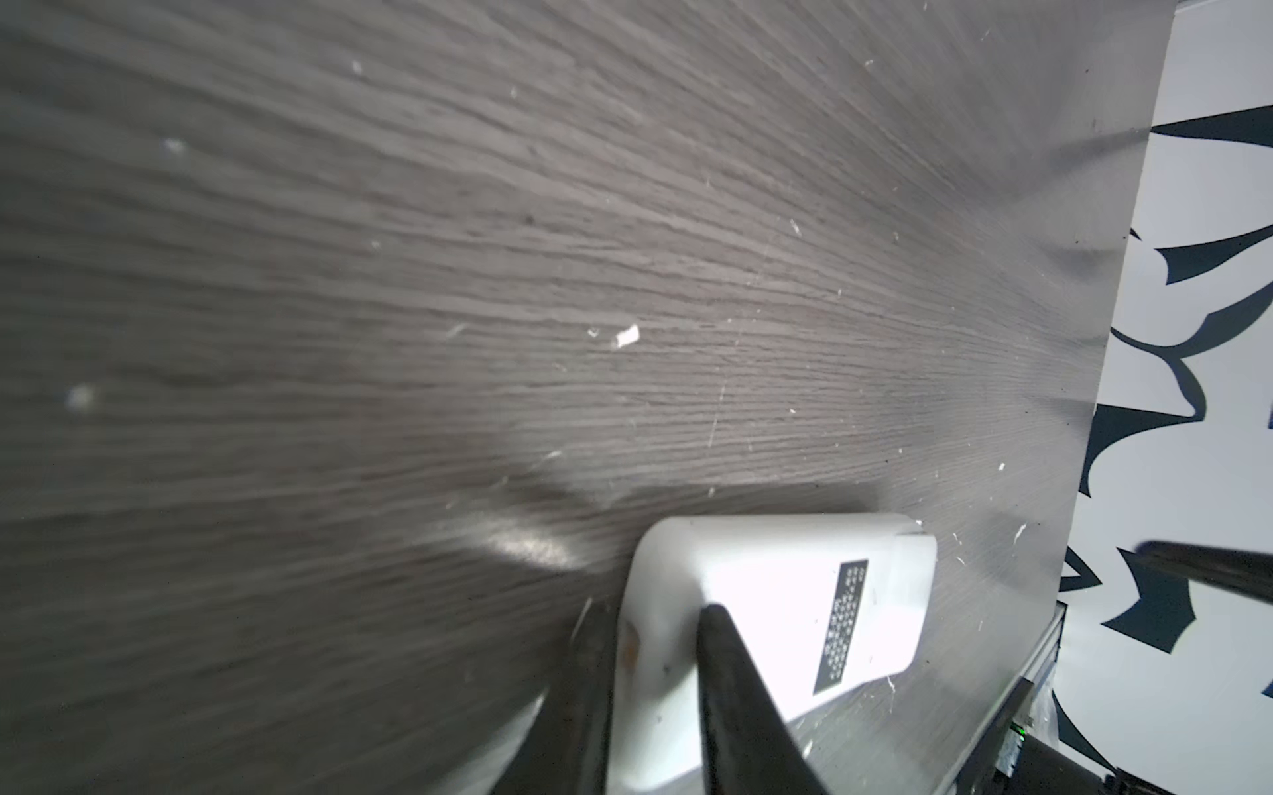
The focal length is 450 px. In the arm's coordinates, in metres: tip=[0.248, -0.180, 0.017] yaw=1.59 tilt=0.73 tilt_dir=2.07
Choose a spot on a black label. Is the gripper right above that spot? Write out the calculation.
Black label: pixel (846, 603)
Where the gripper would land: (645, 638)
Offset right in the picture ~ 0.062 m
Offset up in the picture ~ -0.012 m (measured parallel to the ground, though from here the point appears above the landing spot)
Picture right, in the arm's axes = (cos(yaw), sin(yaw)) = (cos(1.59), sin(1.59)) = (-0.019, 1.000)
Picture up, in the arm's axes = (-sin(yaw), cos(yaw)) = (-1.000, -0.019)
Move = offset right * picture right + offset up * picture up = 0.062 * (-0.019, 1.000) + (-0.012) * (-1.000, -0.019) = (0.011, 0.062) m
Target = tip + move = (0.248, -0.180) + (0.011, 0.062) = (0.259, -0.118) m
Distance to move = sqrt(0.011**2 + 0.062**2) = 0.063 m
Lined up (within 0.02 m)? 0.063 >= 0.02, so no
